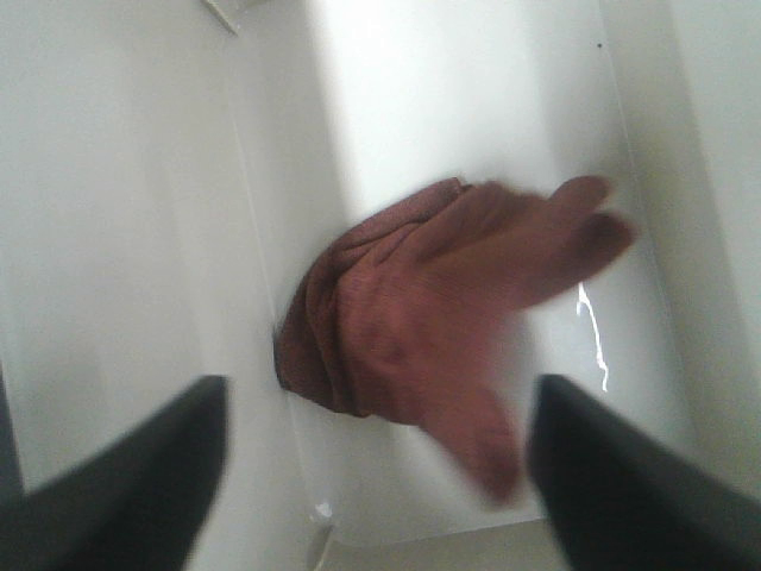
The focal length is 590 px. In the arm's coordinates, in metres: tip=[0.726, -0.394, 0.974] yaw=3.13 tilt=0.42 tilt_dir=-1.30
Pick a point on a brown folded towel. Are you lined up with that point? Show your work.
Brown folded towel: at (404, 322)
Spot straight below the gripper: (418, 339)
Offset right in the image ~ -0.007 m
Offset up in the image ~ 0.009 m
Image right, in the arm's axes = (cos(yaw), sin(yaw)) = (cos(3.13), sin(3.13)) = (-1.000, 0.012)
Image up, in the arm's axes = (-sin(yaw), cos(yaw)) = (-0.012, -1.000)
Move = offset right * image right + offset up * image up = -0.007 * (-1.000, 0.012) + 0.009 * (-0.012, -1.000) = (0.007, -0.009) m
New position = tip + move = (0.726, -0.394) + (0.007, -0.009) = (0.733, -0.403) m
Distance to move = sqrt(0.007**2 + (-0.009)**2) = 0.011 m
Lined up (within 0.02 m)? 0.011 < 0.02, so yes
